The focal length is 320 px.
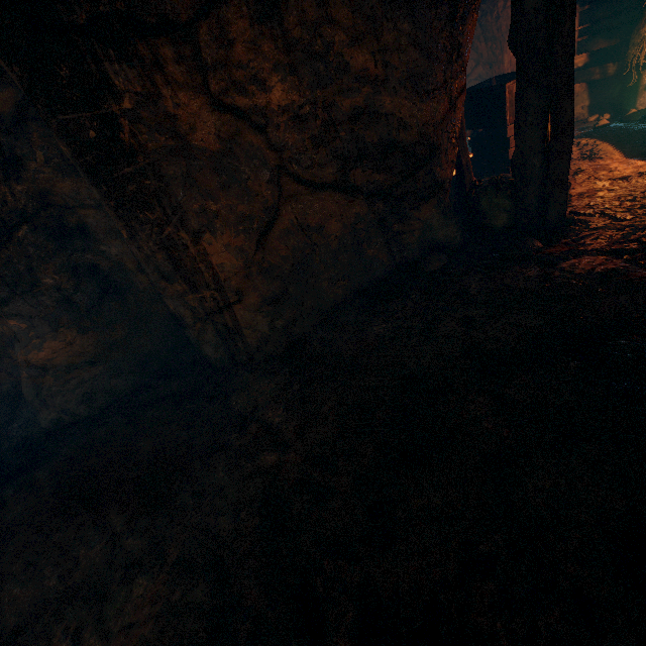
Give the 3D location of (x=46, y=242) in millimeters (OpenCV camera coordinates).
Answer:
(-3666, -1066, 4289)

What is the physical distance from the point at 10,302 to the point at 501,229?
6.70 metres

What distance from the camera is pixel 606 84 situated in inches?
279

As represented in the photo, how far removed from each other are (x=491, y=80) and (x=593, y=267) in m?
5.96

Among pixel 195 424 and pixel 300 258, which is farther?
pixel 300 258

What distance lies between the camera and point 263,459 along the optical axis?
2748mm

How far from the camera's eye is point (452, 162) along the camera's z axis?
422 centimetres

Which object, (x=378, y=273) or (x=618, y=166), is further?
(x=618, y=166)

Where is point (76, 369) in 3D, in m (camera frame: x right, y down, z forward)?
(-3.49, 0.66, 4.56)

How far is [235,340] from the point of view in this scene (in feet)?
13.0

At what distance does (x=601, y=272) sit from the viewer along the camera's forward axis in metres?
3.28

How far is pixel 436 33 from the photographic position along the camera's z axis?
131 inches

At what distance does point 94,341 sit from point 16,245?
1.51m

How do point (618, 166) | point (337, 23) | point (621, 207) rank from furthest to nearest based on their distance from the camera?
point (618, 166), point (621, 207), point (337, 23)

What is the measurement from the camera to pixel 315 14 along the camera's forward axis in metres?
2.95

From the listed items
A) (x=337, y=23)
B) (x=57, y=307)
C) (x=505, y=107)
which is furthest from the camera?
(x=505, y=107)

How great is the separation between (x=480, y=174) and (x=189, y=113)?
20.5 ft

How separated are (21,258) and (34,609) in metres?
3.93

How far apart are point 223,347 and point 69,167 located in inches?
114

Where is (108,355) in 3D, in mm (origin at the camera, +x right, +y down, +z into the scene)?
(-3183, 487, 4793)

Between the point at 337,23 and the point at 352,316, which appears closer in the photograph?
the point at 337,23

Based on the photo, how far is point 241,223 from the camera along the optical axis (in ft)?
11.7

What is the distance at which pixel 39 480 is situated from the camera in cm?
343
